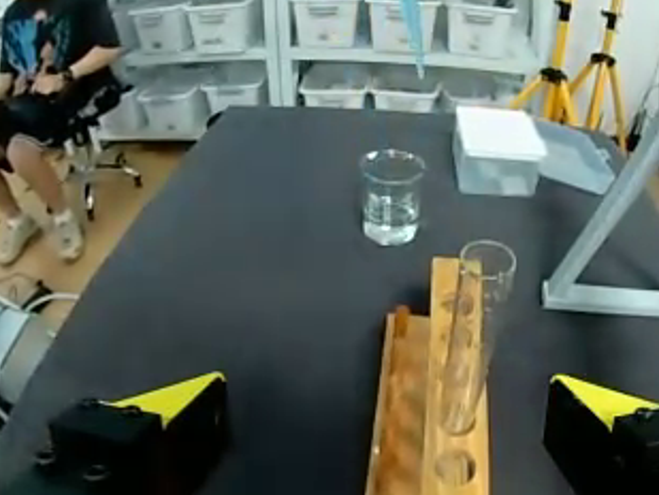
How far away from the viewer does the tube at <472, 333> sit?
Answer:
170 millimeters.
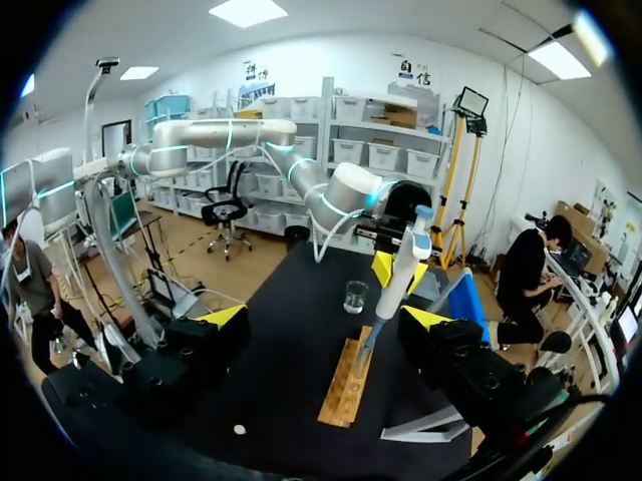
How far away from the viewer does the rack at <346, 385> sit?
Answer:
327 millimeters.
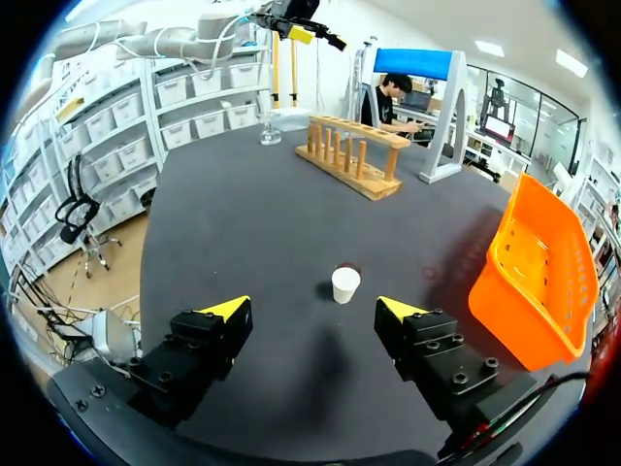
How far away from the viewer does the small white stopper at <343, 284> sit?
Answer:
146 millimeters.
